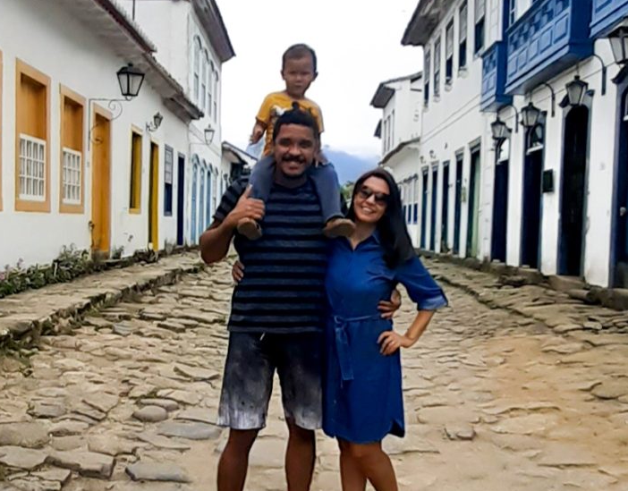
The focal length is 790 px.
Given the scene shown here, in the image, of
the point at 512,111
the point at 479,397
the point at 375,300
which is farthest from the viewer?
the point at 512,111

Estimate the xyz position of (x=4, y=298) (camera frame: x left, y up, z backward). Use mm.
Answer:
(3194, -546, -7940)

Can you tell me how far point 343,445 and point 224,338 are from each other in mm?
5232

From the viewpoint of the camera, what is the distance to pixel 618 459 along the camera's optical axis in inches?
169

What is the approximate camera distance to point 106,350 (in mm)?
6715

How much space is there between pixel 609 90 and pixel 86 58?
7.35 m

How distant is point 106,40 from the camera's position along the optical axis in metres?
12.5

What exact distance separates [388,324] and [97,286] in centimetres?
733

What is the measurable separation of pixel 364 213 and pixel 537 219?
11.2 m

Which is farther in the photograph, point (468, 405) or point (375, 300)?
point (468, 405)

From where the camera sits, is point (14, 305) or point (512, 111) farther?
point (512, 111)

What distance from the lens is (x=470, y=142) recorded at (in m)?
17.8

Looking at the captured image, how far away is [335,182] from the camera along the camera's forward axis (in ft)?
9.48

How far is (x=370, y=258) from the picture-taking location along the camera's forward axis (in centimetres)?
288

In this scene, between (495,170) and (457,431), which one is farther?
(495,170)

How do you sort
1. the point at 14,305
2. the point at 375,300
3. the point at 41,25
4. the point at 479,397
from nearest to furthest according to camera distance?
the point at 375,300 → the point at 479,397 → the point at 14,305 → the point at 41,25

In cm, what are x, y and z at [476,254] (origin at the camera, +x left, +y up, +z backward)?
(-351, -20, -1737)

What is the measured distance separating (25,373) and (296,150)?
356cm

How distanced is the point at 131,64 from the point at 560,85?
23.2 ft

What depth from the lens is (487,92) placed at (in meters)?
15.0

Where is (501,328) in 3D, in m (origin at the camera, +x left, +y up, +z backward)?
(-2.03, -0.90, -8.70)

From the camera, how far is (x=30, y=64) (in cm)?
945

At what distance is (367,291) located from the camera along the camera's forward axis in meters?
2.82
